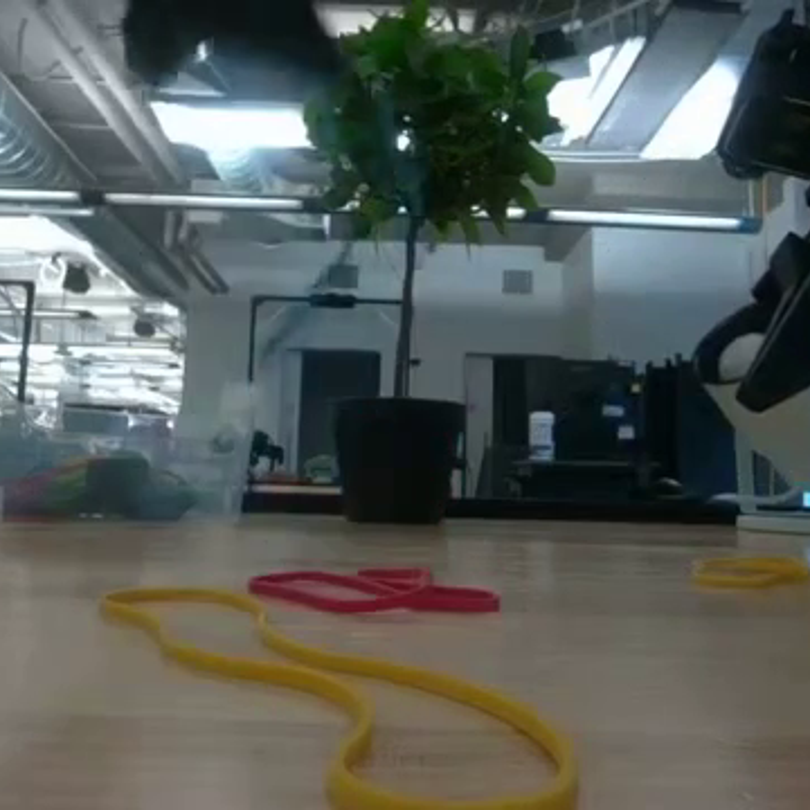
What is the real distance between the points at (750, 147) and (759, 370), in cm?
10.5
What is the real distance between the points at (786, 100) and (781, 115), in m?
0.009
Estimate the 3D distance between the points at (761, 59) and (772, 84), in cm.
1.3
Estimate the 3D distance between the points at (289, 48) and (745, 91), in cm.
17.1
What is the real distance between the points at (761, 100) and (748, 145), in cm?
2.8
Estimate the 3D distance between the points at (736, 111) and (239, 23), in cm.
19.2
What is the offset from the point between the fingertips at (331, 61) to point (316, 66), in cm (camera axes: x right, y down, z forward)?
-0.6, 0.3, -0.3
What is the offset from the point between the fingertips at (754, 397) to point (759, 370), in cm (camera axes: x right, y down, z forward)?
-0.3, -0.9, -0.9
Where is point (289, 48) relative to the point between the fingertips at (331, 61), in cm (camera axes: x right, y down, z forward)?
-1.6, -0.2, -0.6
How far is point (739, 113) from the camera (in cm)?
29.2
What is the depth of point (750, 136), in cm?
29.4
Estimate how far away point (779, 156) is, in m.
0.299
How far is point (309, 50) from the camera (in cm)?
27.8
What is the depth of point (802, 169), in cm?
30.1
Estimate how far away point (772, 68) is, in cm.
26.6
